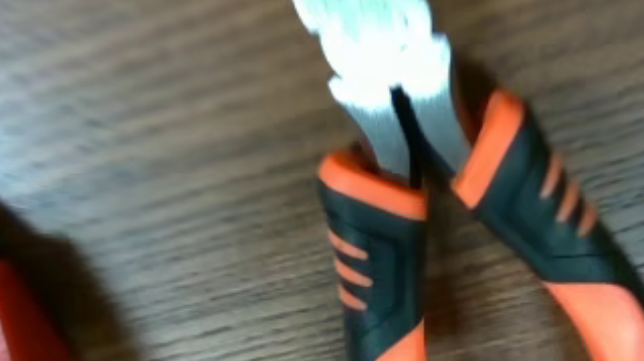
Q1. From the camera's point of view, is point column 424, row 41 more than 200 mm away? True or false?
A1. false

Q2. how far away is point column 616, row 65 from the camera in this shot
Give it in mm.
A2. 104 mm

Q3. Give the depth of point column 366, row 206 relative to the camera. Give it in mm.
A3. 97 mm

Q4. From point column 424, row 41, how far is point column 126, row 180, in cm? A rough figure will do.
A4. 6 cm

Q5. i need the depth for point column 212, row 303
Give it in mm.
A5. 123 mm

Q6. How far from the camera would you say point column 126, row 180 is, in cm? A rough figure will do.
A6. 12 cm

